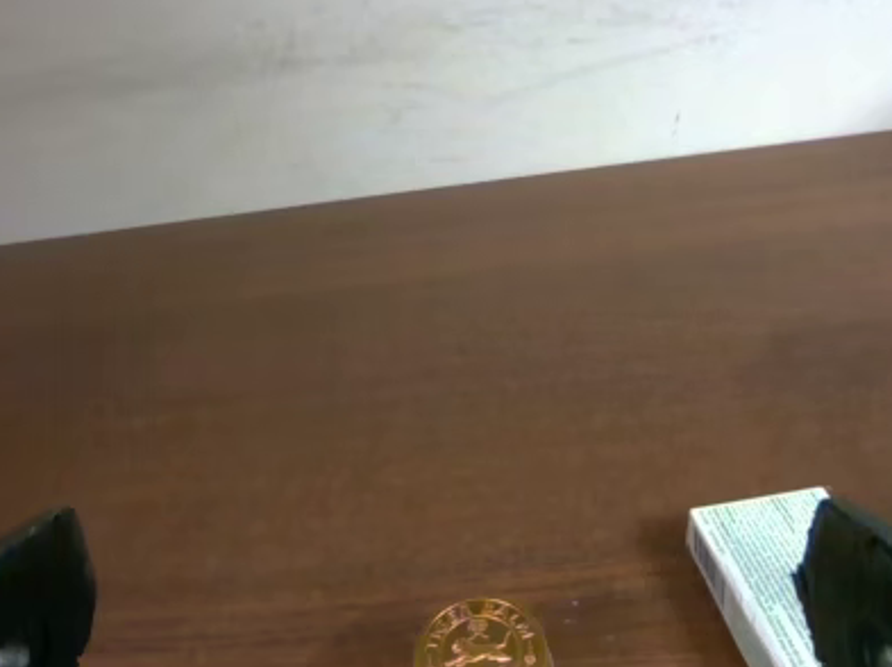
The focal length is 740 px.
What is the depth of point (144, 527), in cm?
33.7
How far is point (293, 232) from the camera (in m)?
0.59
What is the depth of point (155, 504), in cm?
34.9
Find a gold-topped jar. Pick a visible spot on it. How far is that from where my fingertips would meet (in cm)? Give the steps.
Where the fingertips would meet: at (447, 544), depth ≈ 9.5 cm
Gold-topped jar: at (484, 643), depth ≈ 20.7 cm
Ahead = object depth - fingertip depth = 20.7 - 9.5 = 11.2 cm
Right of the fingertips ≈ 0.9 cm
Down from the fingertips ≈ 6.8 cm
Total distance = √(ahead² + right² + down²) = √(11.2² + 0.9² + 6.8²) = 13.1 cm
